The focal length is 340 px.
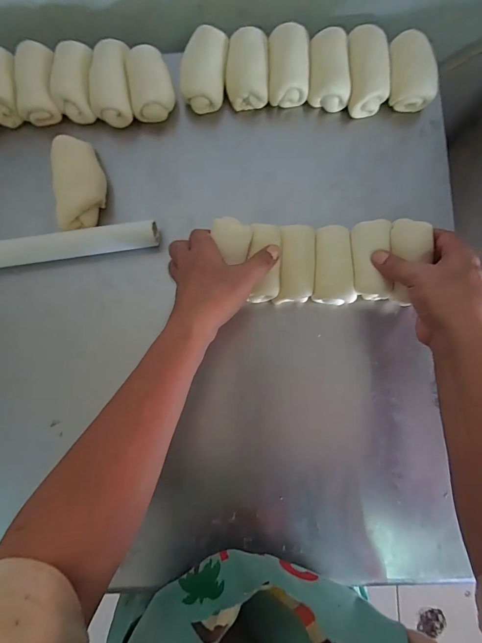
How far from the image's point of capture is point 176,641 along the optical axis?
26.7 centimetres

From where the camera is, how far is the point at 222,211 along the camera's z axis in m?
0.45

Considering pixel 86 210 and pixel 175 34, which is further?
pixel 175 34

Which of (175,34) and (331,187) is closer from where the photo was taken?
(331,187)

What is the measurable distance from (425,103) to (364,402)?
0.38m

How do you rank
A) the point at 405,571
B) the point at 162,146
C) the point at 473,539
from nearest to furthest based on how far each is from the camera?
the point at 473,539, the point at 405,571, the point at 162,146

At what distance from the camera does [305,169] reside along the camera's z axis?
451 millimetres

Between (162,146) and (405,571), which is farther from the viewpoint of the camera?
(162,146)

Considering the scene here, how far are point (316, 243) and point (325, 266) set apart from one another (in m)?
0.03

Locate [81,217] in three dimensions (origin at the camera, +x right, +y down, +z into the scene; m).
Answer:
(-0.199, -0.130, 0.420)

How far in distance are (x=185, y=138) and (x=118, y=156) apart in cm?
9.4

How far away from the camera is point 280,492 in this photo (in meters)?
0.40

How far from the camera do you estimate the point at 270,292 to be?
0.39 metres

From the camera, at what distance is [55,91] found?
423mm

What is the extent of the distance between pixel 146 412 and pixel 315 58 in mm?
459

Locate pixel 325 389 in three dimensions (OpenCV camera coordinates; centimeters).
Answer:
(10.7, 8.6, 42.7)

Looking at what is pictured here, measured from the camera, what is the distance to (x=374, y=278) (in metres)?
0.38

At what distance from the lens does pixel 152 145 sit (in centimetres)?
46.1

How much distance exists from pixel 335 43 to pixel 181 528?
622mm

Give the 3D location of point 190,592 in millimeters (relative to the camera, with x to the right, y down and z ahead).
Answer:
(-47, 256, 316)

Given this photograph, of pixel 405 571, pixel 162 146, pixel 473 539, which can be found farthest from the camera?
pixel 162 146

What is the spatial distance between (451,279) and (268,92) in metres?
0.32

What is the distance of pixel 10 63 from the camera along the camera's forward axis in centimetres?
42.2
